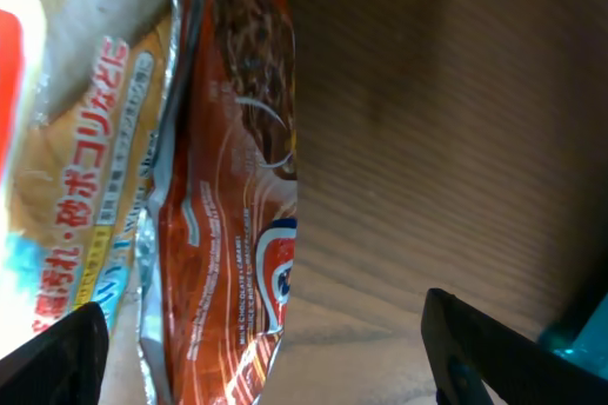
Which way, left or right, would I slide the gripper in a photo edit to move it toward the teal mouthwash bottle at x=599, y=333? right
Would the teal mouthwash bottle at x=599, y=333 be right of centre in a horizontally flipped copy of this image? no
